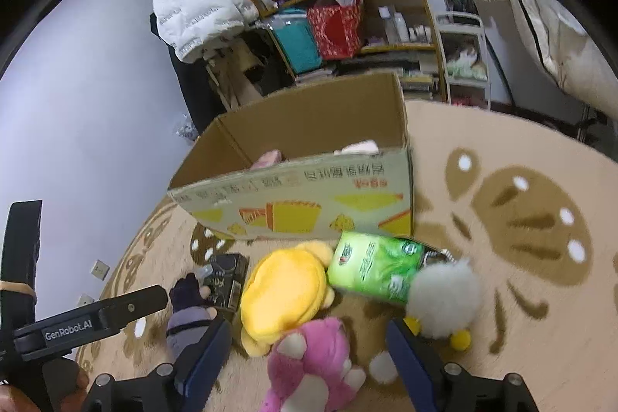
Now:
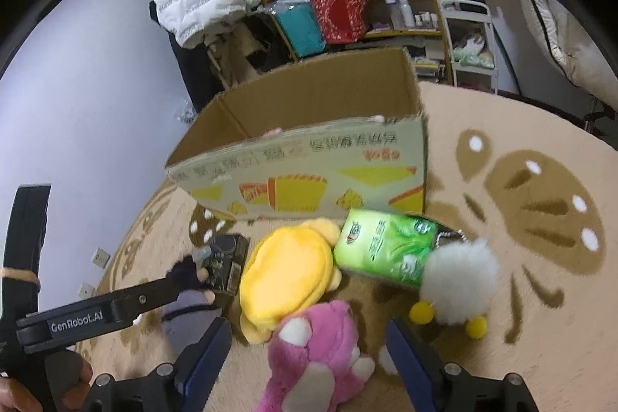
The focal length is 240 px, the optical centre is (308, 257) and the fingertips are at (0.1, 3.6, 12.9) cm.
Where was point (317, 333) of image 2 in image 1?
[312, 347]
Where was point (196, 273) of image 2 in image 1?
[199, 291]
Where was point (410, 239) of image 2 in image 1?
[397, 260]
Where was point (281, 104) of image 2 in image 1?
[278, 127]
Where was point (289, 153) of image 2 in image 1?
[286, 181]
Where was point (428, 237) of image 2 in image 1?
[415, 257]
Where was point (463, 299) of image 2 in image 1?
[447, 315]
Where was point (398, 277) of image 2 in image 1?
[386, 296]
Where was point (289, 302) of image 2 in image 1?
[286, 319]
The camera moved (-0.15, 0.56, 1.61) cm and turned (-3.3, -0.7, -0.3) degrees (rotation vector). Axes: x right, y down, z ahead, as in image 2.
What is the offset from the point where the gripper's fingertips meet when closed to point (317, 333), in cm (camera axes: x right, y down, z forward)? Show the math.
In image 1: (312, 347)
Lens distortion: small
With the camera's turn undone = (312, 347) rotated by (3.3, 0.7, 0.3) degrees = (314, 332)
Disparity in x = 314 - 317 = -3 px, too small to triangulate
Depth by eye ~ 14.0 cm
Right of the camera ~ 0.6 cm
Down from the camera ~ 4.6 cm
Offset = (right, down, depth) - fingertips = (0.6, 4.6, 14.0) - (0.1, 3.6, 12.9) = (0.5, 1.0, 1.1) cm
Would closing now pinch that exact spot? maybe
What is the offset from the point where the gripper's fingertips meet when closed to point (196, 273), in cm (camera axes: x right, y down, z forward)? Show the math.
In image 1: (199, 291)
Lens distortion: small
With the camera's turn undone = (199, 291) rotated by (3.3, 0.7, 0.3) degrees = (203, 276)
Disparity in x = 203 - 196 = 7 px, too small to triangulate
Depth by eye ~ 21.5 cm
Right of the camera ~ -10.9 cm
Down from the camera ~ 1.6 cm
Offset = (right, down, depth) - fingertips = (-10.9, 1.6, 21.5) - (0.1, 3.6, 12.9) = (-11.0, -2.0, 8.6) cm
Would closing now pinch that exact spot? no
